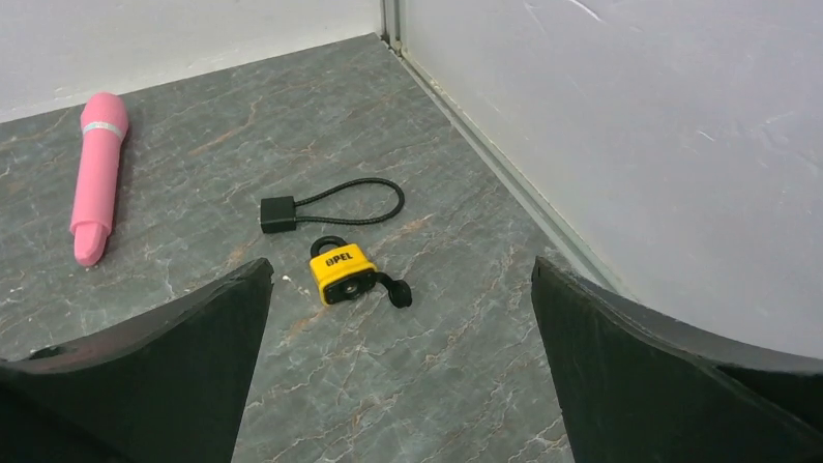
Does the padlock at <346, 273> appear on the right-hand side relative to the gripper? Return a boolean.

False

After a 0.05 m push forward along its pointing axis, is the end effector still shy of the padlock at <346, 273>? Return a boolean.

True

